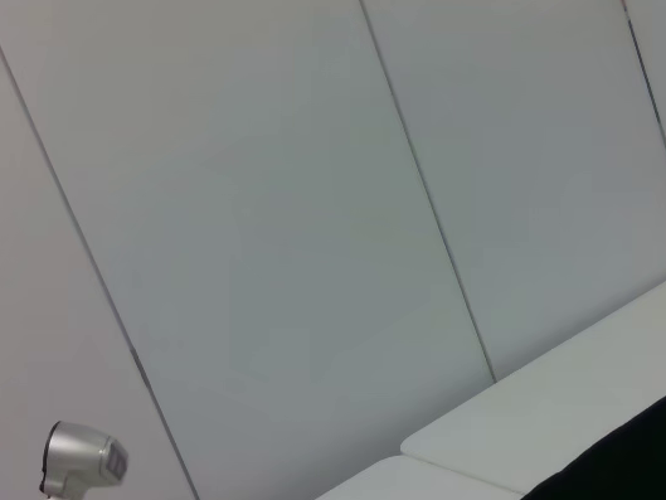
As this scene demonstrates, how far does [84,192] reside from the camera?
766mm

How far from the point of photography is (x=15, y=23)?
73.8 centimetres

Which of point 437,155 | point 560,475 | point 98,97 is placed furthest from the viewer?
point 437,155

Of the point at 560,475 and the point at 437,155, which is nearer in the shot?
the point at 560,475

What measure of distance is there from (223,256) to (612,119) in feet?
1.827

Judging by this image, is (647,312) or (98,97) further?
(647,312)

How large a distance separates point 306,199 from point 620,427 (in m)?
0.400

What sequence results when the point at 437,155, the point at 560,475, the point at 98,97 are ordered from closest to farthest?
the point at 560,475
the point at 98,97
the point at 437,155

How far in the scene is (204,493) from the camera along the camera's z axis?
817 mm

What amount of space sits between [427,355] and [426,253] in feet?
0.406

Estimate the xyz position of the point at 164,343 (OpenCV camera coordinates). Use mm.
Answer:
(-175, 97, 799)

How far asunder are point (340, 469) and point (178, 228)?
33.1 cm

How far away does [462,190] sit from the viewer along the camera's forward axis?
930 millimetres

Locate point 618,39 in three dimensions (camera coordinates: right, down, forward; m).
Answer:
(0.379, -0.278, 1.015)

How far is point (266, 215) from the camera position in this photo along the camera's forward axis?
0.837 meters

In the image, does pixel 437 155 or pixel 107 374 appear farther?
pixel 437 155

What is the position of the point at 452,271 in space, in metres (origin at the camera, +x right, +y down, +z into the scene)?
(0.146, 0.026, 0.927)

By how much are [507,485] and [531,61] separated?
0.540m

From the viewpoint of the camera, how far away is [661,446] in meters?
0.631

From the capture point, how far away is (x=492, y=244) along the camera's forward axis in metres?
0.949

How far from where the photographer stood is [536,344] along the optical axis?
0.979m

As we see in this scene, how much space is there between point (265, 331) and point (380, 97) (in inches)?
11.81

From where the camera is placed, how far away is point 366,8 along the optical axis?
87.5 centimetres
